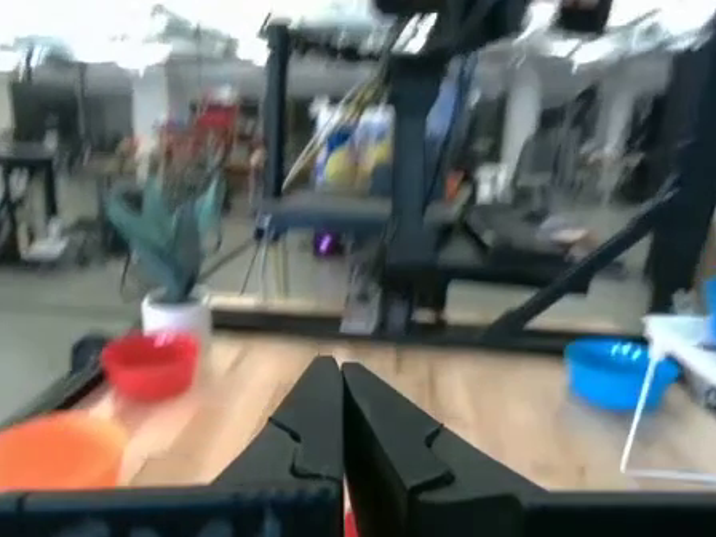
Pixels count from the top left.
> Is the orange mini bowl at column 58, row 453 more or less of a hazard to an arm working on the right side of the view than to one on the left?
Less.
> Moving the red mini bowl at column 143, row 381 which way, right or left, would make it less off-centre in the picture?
Right.
